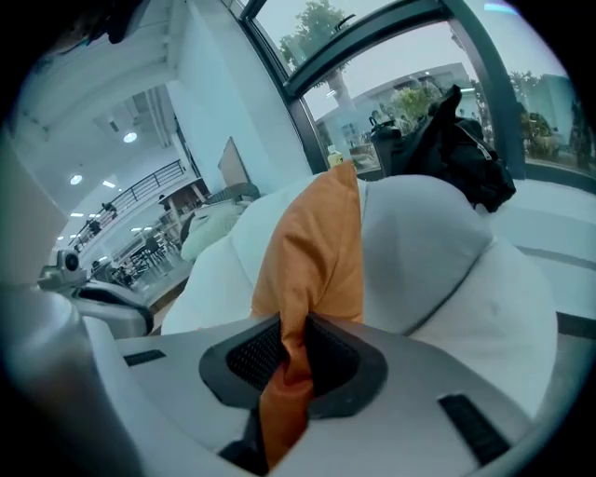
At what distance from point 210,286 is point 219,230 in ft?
0.76

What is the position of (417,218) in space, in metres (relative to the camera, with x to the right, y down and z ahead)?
(0.194, -0.038, 0.184)

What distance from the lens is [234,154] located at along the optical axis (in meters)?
0.88

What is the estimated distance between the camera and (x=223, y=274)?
1.356 ft

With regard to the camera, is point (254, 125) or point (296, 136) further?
point (296, 136)

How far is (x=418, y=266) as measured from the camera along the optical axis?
17.8cm

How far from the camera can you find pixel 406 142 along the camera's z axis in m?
0.26

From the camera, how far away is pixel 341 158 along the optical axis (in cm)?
51.1

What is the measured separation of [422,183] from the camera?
0.19m

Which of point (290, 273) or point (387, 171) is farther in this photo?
point (387, 171)

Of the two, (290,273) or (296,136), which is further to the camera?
(296,136)

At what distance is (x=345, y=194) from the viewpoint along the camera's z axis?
11.9 cm

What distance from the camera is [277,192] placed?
45.1cm

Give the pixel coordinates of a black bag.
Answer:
(456, 140)

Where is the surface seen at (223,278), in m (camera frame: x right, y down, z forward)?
(-0.236, 0.115, 0.409)

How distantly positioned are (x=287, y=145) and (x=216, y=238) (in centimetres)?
60.7

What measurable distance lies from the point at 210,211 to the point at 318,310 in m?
0.79

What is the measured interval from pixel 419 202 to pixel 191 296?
63.4cm
